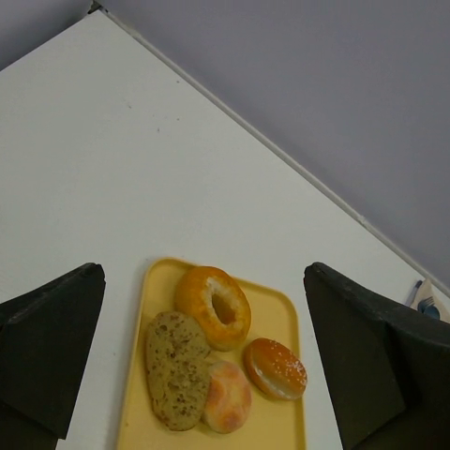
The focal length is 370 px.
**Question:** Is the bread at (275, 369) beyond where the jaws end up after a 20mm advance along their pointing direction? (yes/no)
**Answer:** Yes.

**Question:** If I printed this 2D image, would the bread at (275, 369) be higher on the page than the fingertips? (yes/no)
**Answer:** No.

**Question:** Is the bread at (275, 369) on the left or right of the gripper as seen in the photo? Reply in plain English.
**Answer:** It's right for the bread at (275, 369).

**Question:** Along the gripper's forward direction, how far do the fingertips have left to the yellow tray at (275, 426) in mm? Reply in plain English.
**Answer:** The yellow tray is 6mm ahead.

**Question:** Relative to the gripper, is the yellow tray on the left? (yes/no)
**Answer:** No.

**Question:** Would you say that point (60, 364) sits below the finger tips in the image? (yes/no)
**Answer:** Yes.

